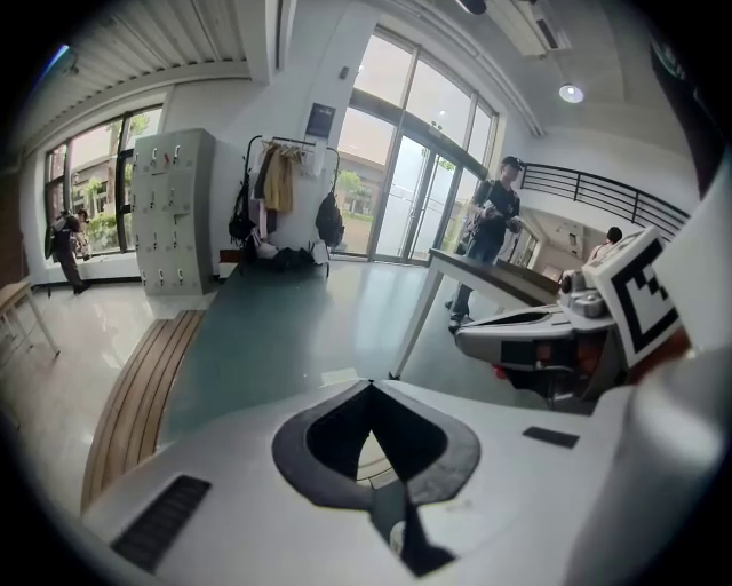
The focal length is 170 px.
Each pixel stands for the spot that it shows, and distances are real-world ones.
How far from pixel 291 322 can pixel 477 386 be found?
1.420m

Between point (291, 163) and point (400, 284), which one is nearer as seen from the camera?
point (291, 163)

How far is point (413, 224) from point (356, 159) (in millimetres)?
1588

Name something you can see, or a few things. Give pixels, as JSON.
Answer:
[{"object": "glass doors", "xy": [439, 197]}]

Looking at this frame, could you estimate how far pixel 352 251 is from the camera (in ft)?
9.972

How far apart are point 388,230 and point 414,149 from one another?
1583 mm

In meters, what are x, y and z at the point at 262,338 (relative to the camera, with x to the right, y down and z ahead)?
(-0.698, 0.286, 1.003)

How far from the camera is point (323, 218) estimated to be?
1942 mm

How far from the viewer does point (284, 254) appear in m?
1.899

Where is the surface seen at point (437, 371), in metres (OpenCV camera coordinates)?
(0.467, 0.532, 1.090)

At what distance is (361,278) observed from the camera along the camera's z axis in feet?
7.691

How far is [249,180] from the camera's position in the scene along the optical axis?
1.470 metres

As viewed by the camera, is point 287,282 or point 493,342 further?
point 287,282

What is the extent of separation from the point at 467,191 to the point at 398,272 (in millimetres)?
2684

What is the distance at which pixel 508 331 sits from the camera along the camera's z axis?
4.71 inches

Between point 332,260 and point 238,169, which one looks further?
point 332,260

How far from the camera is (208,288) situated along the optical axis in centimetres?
172.7

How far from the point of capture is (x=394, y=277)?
2.699 meters
